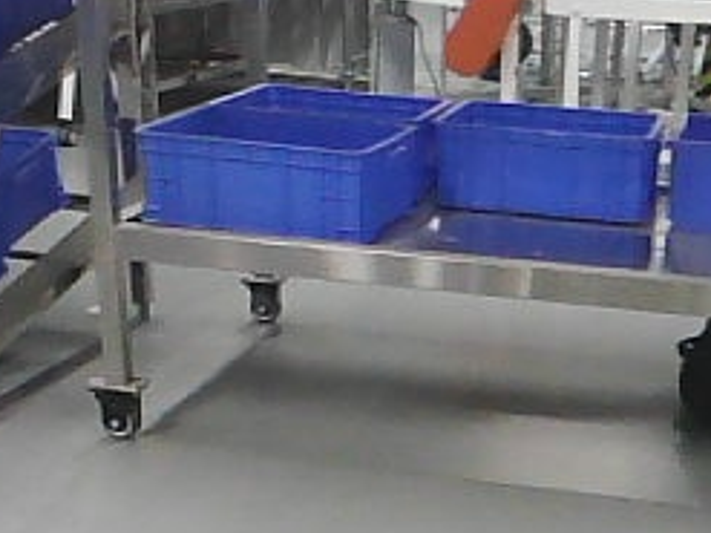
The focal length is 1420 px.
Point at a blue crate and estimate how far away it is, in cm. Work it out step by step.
Location: (525, 159)
Edge pixels: (439, 153), (654, 169)
Size in pixels = sqrt((654 - 439)**2 + (169 - 153)**2) = 216 px
Physical size ~ 39.3 cm
Depth = focal length * physical size / size in pixels = 1420 * 39.3 / 216 = 258.4 cm
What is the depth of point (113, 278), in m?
2.39
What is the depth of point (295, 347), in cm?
295.1
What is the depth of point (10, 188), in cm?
275.5
